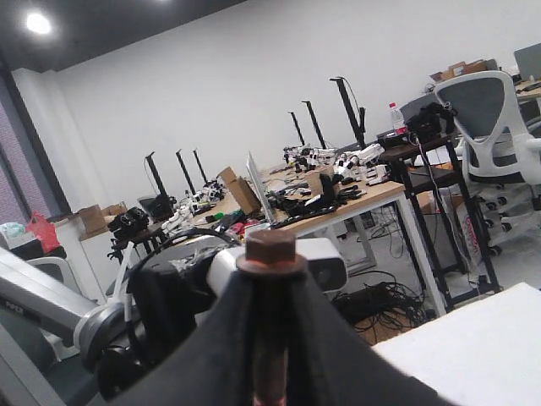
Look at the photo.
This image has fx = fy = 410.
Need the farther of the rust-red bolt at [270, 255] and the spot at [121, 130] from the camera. the spot at [121, 130]
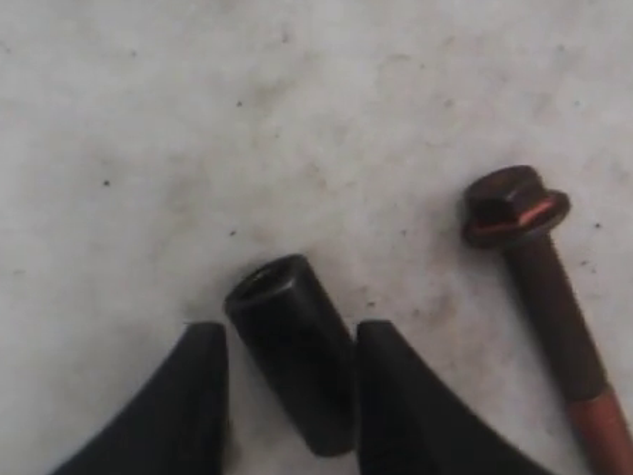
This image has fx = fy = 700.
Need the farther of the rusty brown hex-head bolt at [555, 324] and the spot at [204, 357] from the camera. the rusty brown hex-head bolt at [555, 324]
